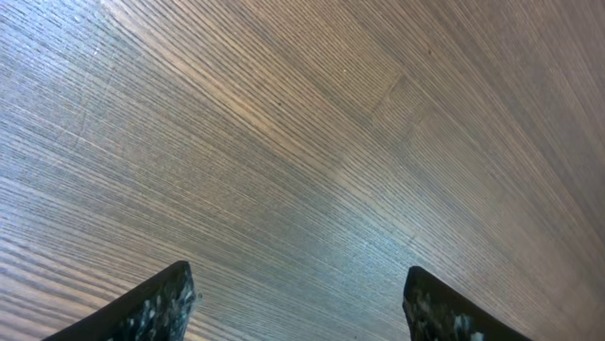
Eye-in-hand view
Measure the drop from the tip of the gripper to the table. I'd estimate 11.4 cm.
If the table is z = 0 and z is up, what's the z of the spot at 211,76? Its height is 0.0 cm.
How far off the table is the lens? The camera is at 19.3 cm.
